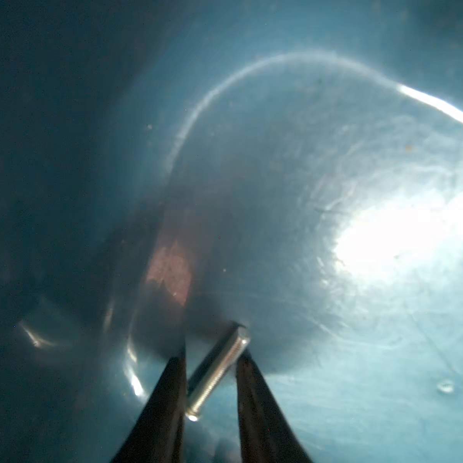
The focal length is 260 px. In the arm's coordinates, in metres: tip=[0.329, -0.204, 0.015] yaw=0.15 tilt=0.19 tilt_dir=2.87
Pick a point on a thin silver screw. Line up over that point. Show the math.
Thin silver screw: at (240, 338)
Where the gripper would land: (209, 370)
Error right in the picture ≈ 0.010 m
Error up in the picture ≈ 0.016 m
Picture right, in the arm's axes = (cos(yaw), sin(yaw)) = (cos(0.15), sin(0.15)) = (0.989, 0.149)
Picture up, in the arm's axes = (-sin(yaw), cos(yaw)) = (-0.149, 0.989)
Move = error right × picture right + error up × picture up = 0.010 × (0.989, 0.149) + 0.016 × (-0.149, 0.989) = (0.008, 0.017) m
New position = tip + move = (0.329, -0.204) + (0.008, 0.017) = (0.337, -0.187) m
Distance to move = √(0.008² + 0.017²) = 0.019 m
Lined up before the move (within 0.02 m)? 0.019 < 0.02, so yes
